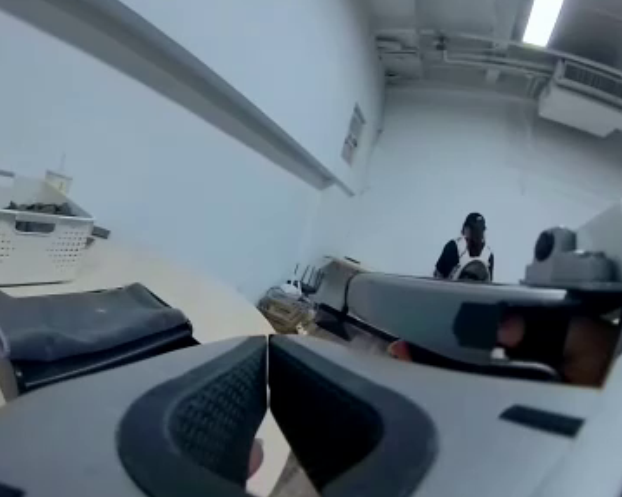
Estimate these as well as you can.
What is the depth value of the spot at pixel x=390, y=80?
288.5 centimetres
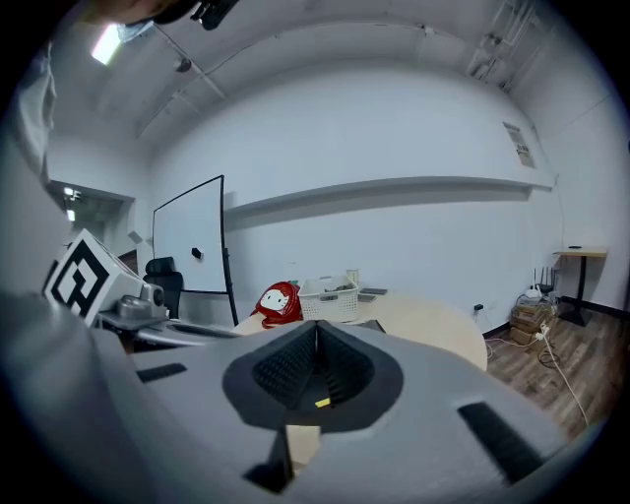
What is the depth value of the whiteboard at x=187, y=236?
103.2 centimetres
